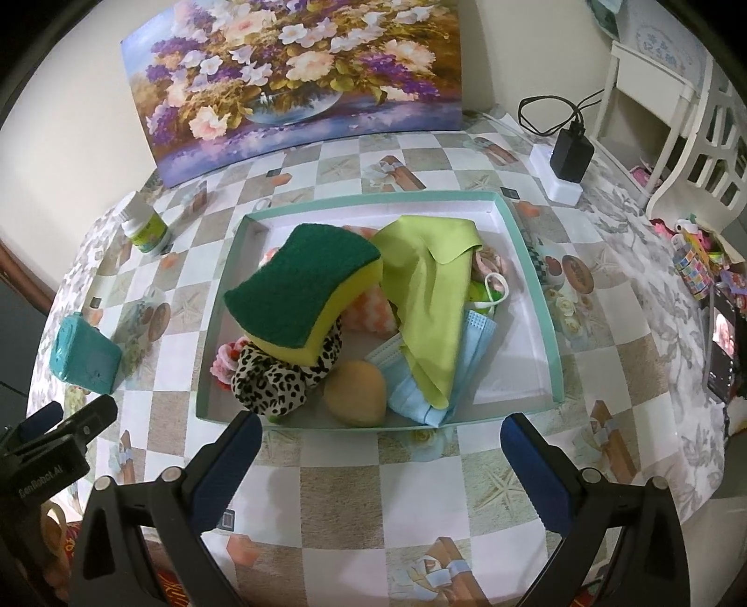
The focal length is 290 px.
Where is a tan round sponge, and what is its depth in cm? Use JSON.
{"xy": [354, 392], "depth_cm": 18.7}
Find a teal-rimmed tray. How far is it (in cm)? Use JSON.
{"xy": [520, 370], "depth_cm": 21.5}
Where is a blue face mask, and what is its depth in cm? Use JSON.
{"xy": [404, 391], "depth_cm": 19.3}
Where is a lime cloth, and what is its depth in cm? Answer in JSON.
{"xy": [430, 290], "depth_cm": 21.0}
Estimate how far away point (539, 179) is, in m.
0.326
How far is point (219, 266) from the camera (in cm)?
30.0
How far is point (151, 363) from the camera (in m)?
0.251
